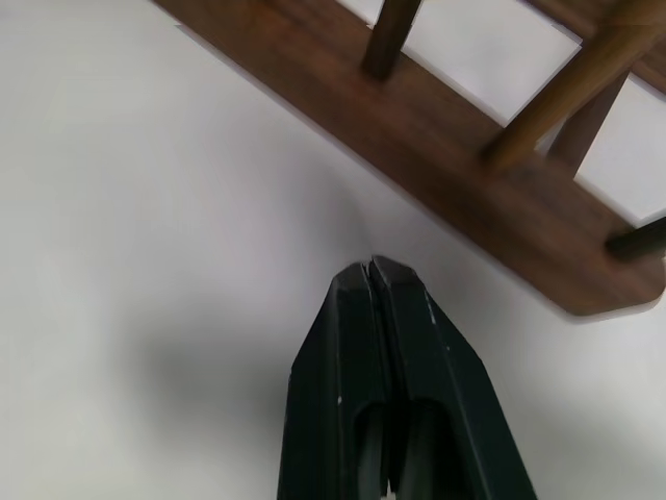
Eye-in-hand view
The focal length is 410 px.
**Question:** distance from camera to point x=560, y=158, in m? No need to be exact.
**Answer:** Roughly 0.12 meters

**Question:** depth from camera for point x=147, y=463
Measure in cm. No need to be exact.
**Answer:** Roughly 8 centimeters

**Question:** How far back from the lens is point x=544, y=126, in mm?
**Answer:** Roughly 89 millimeters

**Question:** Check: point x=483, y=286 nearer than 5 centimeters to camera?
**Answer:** No

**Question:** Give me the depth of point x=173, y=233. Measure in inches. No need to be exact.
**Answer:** Roughly 4 inches

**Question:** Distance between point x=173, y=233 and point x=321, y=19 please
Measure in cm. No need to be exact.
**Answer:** Roughly 7 centimeters

